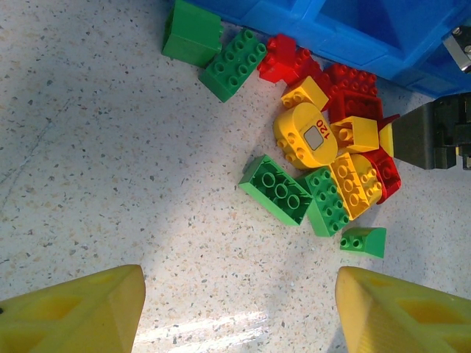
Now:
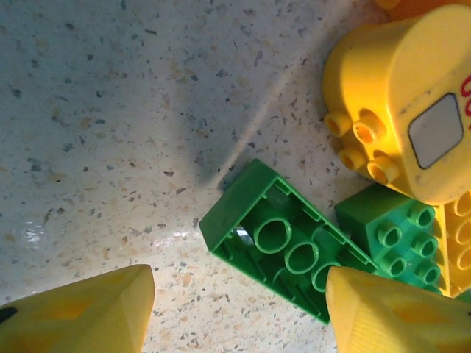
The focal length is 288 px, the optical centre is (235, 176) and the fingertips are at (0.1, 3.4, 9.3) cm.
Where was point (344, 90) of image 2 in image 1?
[281, 129]
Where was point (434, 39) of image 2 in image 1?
[303, 110]
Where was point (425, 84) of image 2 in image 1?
[304, 122]
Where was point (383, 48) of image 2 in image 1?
[289, 114]
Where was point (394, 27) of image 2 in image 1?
[291, 109]
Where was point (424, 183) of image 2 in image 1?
[315, 155]
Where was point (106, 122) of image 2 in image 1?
[202, 146]
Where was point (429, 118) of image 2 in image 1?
[309, 133]
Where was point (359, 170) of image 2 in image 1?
[294, 161]
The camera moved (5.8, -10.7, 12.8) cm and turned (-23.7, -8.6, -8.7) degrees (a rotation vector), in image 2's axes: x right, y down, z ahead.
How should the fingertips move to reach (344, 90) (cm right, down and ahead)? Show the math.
In image 1: (281, 129)
Lens distortion: small
Without the rotation = (281, 129) rotated by (23.7, 8.6, 8.7) degrees = (358, -2)
Shift in y = -2 - 90 = -92 px
Pixels from centre = -2 - 176 = -178 px
Depth = (focal length * move down - pixels from centre * move ahead) / shift = (288 * (-10.7) - (-178) * 12.8) / (-92) = (-3081.6 - (-2278.4)) / (-92) = -803.2 / (-92) = 8.7 cm
Right of the camera = (x - centre x) * depth / focal length = (344 - 235) * 8.7 / 288 = 3.3 cm
Down from the camera = (y - centre y) * depth / focal length = (90 - 176) * 8.7 / 288 = -2.6 cm
Offset = (right, down, depth) - fingertips = (3.3, -2.6, 8.7) - (0.1, 3.4, 9.3) = (3.2, -6.0, -0.6) cm
Would the fingertips close on that exact spot? no
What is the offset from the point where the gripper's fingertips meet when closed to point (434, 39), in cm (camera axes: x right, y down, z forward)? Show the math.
In image 1: (303, 110)
Lens distortion: small
Without the rotation = (303, 110) rotated by (23.7, 8.6, 8.7) degrees = (394, -27)
Shift in y = -27 - 39 = -66 px
Pixels from centre = -27 - 176 = -203 px
Depth = (focal length * move down - pixels from centre * move ahead) / shift = (288 * (-10.7) - (-203) * 12.8) / (-66) = (-3081.6 - (-2598.4)) / (-66) = -483.2 / (-66) = 7.3 cm
Right of the camera = (x - centre x) * depth / focal length = (434 - 235) * 7.3 / 288 = 5.0 cm
Down from the camera = (y - centre y) * depth / focal length = (39 - 176) * 7.3 / 288 = -3.5 cm
Offset = (right, down, depth) - fingertips = (5.0, -3.5, 7.3) - (0.1, 3.4, 9.3) = (4.9, -6.9, -2.0) cm
Would the fingertips close on that exact spot? no
